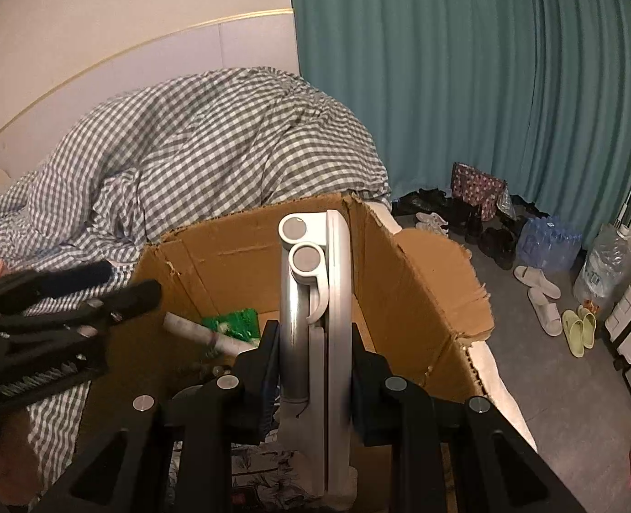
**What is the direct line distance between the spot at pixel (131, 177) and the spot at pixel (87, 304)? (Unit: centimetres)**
44.7 centimetres

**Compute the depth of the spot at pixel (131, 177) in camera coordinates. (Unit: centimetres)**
43.6 centimetres

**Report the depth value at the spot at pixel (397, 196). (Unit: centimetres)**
174.3 centimetres

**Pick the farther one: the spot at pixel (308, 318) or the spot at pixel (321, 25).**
the spot at pixel (321, 25)

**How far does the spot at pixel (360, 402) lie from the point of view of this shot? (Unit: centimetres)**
7.8 centimetres

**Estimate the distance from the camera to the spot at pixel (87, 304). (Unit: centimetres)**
9.9 centimetres

